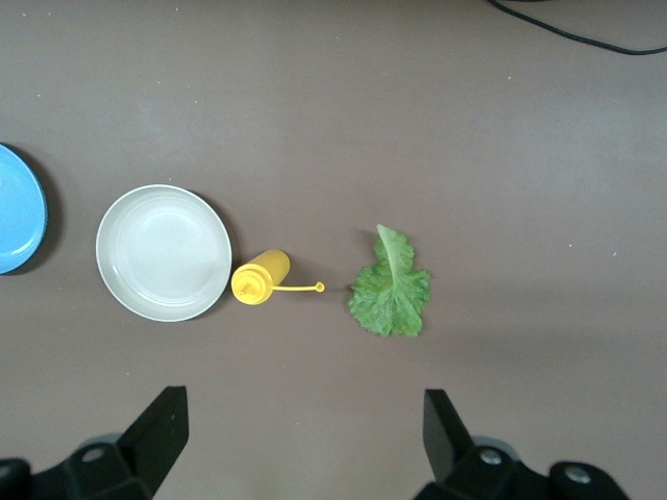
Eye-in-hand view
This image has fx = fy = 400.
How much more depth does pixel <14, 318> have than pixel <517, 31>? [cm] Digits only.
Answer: 8.6
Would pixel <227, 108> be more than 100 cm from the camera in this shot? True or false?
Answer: false
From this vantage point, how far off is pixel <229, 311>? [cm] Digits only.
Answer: 60.8
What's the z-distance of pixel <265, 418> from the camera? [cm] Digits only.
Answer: 63.2
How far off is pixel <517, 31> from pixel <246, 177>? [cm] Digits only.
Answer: 41.9
